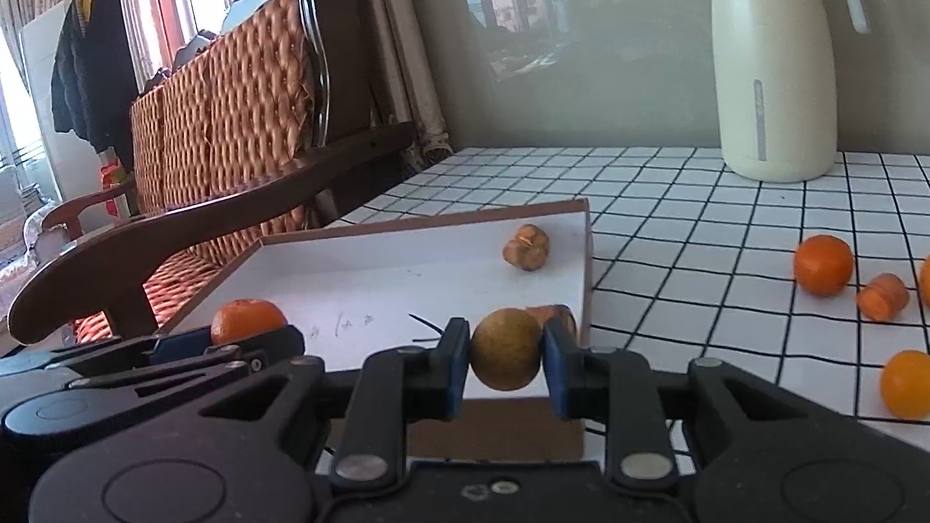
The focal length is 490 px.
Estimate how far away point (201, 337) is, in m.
0.191
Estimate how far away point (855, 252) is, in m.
0.294
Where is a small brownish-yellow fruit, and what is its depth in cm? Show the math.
Position in the image: (504, 343)
Opposite edges: (502, 390), (507, 308)
Apparent size = √((507 − 502)² + (390 − 308)²) = 82 px
Actual size ≈ 2.3 cm
Depth = focal length × actual size ÷ apparent size = 490 × 2.3 ÷ 82 = 13.7 cm
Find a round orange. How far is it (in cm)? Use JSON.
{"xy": [822, 259], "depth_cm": 25.4}
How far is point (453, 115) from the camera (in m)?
0.824
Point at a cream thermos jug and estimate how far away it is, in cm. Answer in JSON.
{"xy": [771, 36], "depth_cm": 37.6}
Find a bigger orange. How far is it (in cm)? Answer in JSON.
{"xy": [238, 320], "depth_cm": 19.3}
